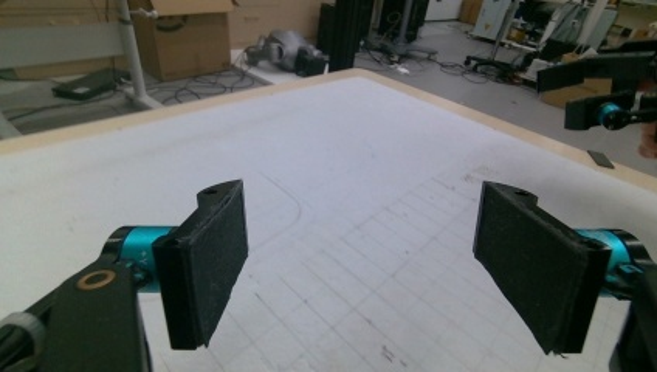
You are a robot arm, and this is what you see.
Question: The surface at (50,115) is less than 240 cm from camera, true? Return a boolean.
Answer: true

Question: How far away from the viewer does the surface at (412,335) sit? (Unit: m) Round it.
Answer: Close to 0.20 m.

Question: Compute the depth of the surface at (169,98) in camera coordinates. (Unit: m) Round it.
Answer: Roughly 1.96 m.

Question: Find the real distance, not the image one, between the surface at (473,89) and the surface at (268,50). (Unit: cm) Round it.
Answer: Estimated: 169 cm.

